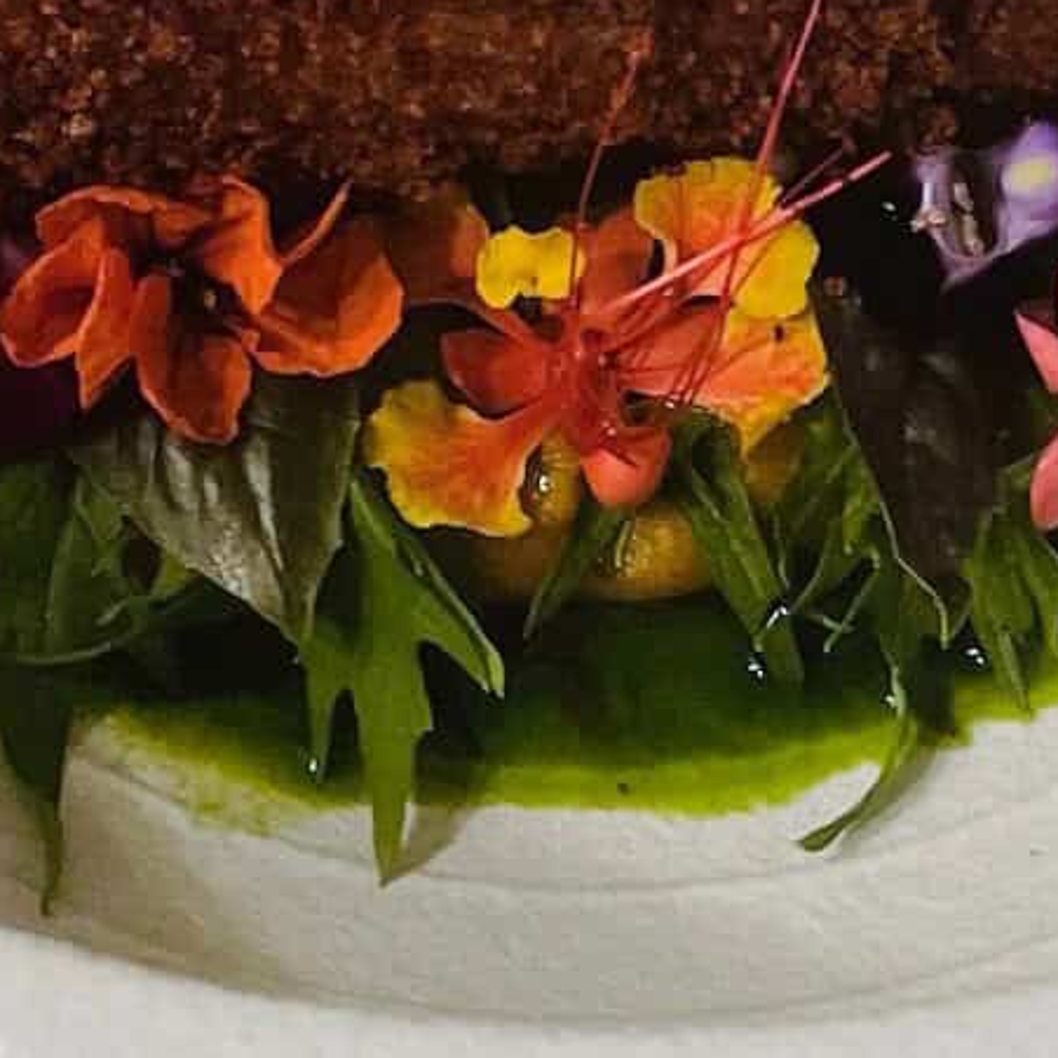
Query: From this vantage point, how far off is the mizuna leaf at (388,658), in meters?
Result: 0.356 m.
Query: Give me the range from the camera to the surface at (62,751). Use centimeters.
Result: 34.9 cm.
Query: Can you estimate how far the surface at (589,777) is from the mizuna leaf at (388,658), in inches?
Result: 0.9 in.
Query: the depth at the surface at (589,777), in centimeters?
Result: 36.0 cm.
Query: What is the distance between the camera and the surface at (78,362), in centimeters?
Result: 35.1 cm.
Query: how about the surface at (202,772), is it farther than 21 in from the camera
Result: Nope.
